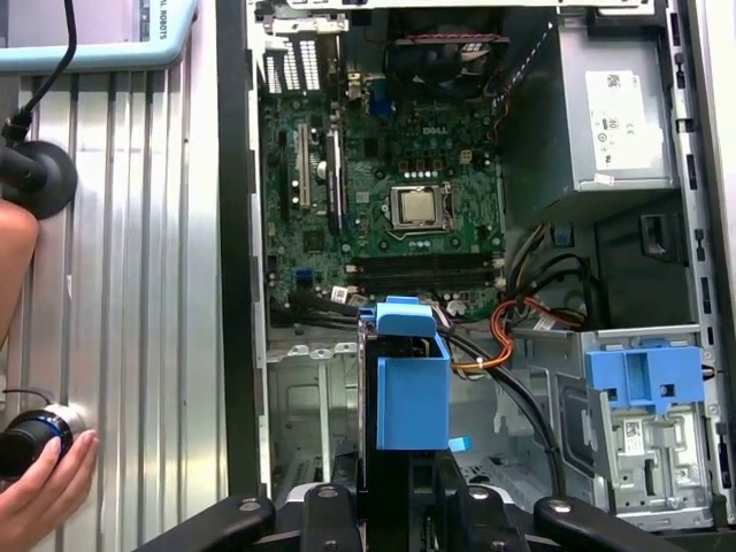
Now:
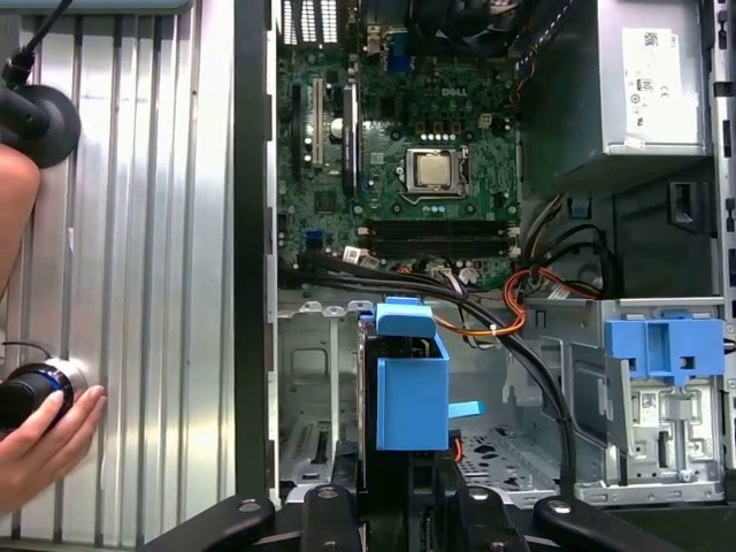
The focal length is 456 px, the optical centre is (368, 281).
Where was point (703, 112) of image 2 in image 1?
[667, 147]
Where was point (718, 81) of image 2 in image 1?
[679, 118]
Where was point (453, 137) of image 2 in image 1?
[435, 173]
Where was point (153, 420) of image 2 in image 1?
[152, 462]
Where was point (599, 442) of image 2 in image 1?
[588, 470]
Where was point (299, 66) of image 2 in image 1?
[285, 112]
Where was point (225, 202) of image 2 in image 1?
[217, 245]
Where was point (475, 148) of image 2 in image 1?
[457, 184]
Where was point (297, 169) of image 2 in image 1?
[285, 211]
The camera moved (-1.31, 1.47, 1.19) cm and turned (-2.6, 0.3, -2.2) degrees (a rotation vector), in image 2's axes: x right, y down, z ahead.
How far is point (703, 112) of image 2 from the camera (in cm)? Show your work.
Match in image 1: (667, 147)
Lens distortion: small
Corrected for the turn = (667, 147) rotated by (2.6, -0.3, 2.2) degrees = (673, 136)
Shift in x = 673 - 703 = -30 px
Pixels from centre = 673 - 368 = 305 px
Depth = (focal length * move right - pixels from centre * move ahead) / shift = (456 * (-1.31) - 305 * 1.19) / (-30) = (-597.36 - 362.95) / (-30) = -960.31 / (-30) = 32.0 cm
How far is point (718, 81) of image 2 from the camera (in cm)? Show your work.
Match in image 1: (679, 118)
Lens distortion: small
Corrected for the turn = (679, 118) rotated by (2.6, -0.3, 2.2) degrees = (687, 107)
Shift in x = 687 - 718 = -31 px
Pixels from centre = 687 - 368 = 319 px
Depth = (focal length * move right - pixels from centre * move ahead) / shift = (456 * (-1.31) - 319 * 1.19) / (-31) = (-597.36 - 379.61) / (-31) = -976.97 / (-31) = 31.5 cm
